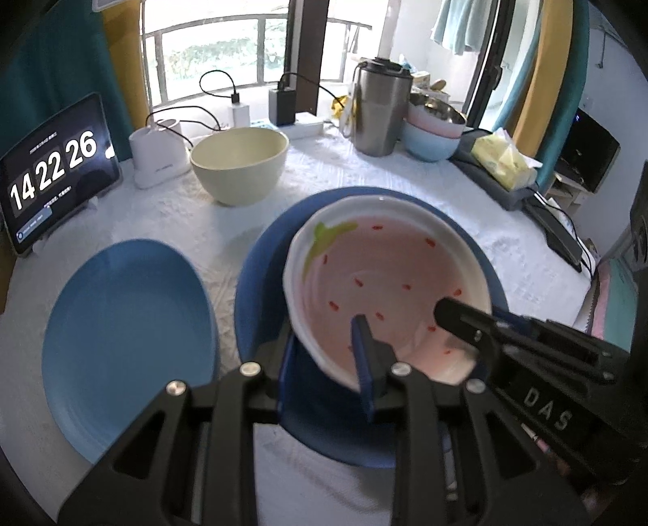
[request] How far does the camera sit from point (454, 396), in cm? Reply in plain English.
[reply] Point (454, 396) is at a depth of 6.5 cm.
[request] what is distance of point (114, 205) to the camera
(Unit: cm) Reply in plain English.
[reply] Seen from the camera, point (114, 205) lies at a depth of 26.5 cm.
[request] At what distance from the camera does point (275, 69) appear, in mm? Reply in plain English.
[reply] The estimated depth of point (275, 69) from the camera is 1536 mm.
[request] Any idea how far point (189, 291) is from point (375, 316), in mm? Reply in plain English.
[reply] The direct distance between point (189, 291) and point (375, 316) works out to 145 mm.
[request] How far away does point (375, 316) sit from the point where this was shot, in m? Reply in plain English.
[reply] Seen from the camera, point (375, 316) lies at a depth of 0.165 m.
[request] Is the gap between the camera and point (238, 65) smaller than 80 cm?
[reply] No
